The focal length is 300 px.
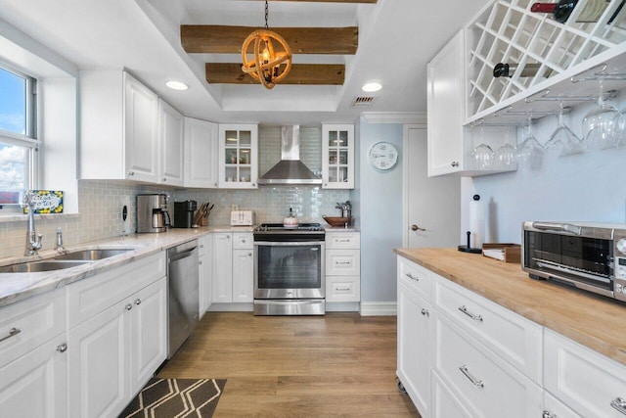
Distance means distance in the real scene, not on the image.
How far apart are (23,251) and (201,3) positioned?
1914 mm

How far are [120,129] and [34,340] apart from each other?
5.28ft

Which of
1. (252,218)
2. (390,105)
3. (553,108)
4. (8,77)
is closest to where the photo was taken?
(553,108)

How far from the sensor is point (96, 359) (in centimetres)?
140

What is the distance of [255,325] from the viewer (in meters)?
3.01

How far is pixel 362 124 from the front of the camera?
10.9 ft

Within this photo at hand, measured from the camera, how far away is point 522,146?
139cm

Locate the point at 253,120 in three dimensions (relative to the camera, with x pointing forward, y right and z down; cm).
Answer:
(356, -71, -105)

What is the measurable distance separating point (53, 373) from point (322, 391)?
1.46 metres

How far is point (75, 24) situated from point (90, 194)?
121 centimetres

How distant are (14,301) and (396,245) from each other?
303cm

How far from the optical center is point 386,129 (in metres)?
3.32

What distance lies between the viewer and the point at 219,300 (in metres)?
3.33

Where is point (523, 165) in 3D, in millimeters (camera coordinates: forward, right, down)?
(1647, 1162, -237)

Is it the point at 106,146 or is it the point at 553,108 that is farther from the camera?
the point at 106,146

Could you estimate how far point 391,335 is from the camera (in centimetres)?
280

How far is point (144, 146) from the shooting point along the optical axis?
253 cm

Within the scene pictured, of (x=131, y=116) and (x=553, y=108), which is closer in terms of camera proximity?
(x=553, y=108)

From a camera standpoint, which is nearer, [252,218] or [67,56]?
[67,56]

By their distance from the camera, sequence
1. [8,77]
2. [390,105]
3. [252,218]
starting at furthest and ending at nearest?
[252,218]
[390,105]
[8,77]

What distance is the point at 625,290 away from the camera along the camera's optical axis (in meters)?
0.82

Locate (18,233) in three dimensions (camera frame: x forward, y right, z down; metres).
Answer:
(1.75, -1.73, 0.14)

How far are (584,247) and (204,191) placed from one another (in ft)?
12.5
